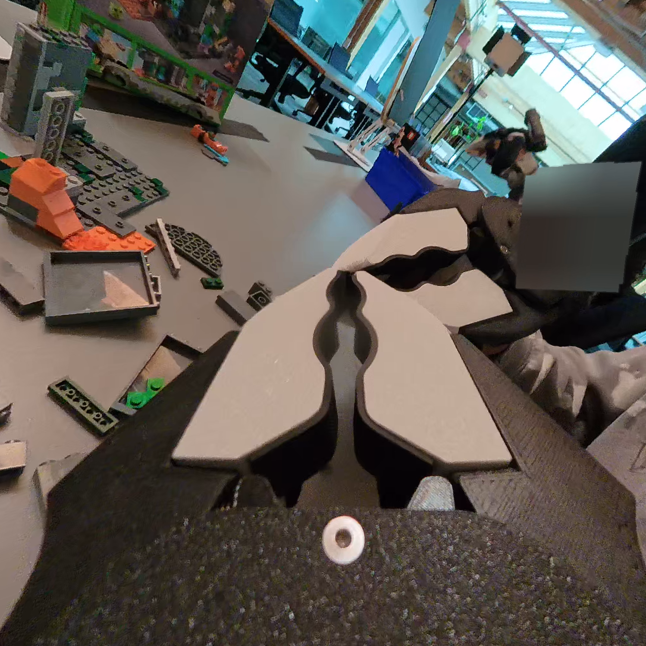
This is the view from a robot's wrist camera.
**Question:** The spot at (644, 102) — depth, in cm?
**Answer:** 416.7 cm

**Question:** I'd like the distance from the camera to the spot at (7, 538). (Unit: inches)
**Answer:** 5.2 in

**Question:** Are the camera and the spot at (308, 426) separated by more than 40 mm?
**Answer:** Yes

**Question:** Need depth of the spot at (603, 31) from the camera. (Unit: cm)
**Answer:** 351.7 cm

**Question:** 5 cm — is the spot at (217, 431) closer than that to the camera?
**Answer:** No

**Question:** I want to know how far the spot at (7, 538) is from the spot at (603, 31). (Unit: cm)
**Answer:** 583.3 cm

